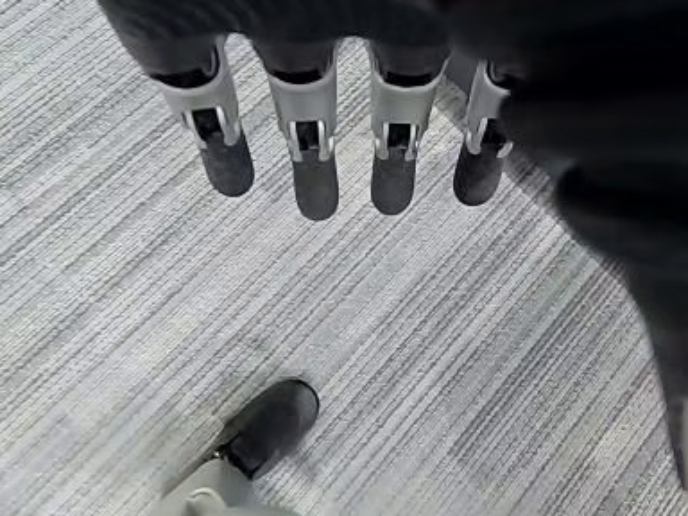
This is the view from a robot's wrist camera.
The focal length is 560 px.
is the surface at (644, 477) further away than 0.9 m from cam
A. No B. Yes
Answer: A.
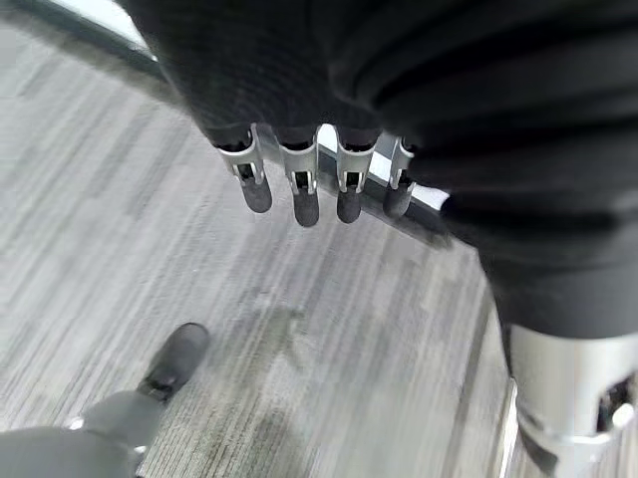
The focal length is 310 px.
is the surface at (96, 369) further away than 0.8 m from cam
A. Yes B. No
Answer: B.
